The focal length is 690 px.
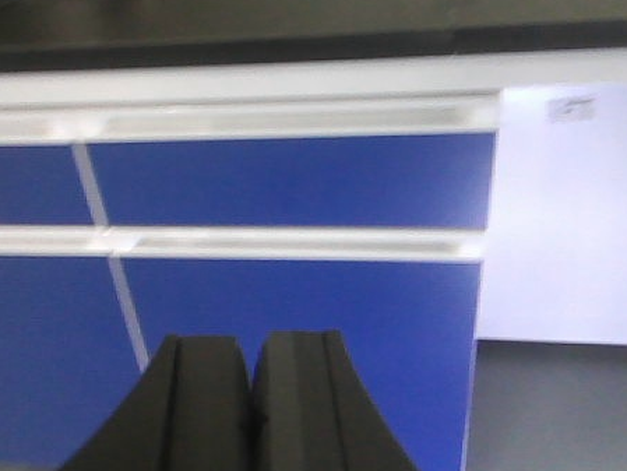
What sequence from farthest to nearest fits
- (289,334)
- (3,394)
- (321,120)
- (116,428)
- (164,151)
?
(3,394)
(164,151)
(321,120)
(289,334)
(116,428)

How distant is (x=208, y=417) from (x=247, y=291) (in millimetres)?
653

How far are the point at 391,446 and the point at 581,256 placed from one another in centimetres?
108.6

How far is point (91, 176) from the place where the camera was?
67.3cm

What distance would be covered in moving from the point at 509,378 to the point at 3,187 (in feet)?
2.93

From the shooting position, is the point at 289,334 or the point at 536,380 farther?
the point at 536,380

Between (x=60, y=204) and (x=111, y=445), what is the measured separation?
665 mm

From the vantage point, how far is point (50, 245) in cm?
73.7

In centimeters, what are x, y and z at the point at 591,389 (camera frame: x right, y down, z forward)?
(45.4, 25.1, 119.2)

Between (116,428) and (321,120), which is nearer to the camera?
(116,428)

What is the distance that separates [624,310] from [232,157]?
0.80m

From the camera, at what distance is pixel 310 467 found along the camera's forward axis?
0.09 m

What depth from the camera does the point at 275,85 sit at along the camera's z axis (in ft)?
1.89

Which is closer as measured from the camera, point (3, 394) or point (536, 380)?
point (3, 394)

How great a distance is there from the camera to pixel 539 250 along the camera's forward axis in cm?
110.1

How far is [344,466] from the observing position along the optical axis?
85 mm

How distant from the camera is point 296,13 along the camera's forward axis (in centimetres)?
58.0

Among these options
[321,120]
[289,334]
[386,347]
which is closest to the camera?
[289,334]

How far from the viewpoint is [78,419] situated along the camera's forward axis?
92.6cm

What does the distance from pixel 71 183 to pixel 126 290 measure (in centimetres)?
14.7

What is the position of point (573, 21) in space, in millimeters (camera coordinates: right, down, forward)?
(189, -157, 518)

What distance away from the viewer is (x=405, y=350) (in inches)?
30.44

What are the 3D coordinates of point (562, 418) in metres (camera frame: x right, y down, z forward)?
(0.392, 0.290, 1.151)
